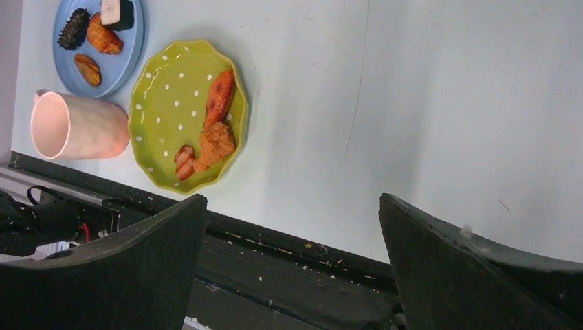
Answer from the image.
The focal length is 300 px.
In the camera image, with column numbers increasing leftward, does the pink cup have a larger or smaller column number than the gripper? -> larger
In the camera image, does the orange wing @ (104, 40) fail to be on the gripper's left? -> no
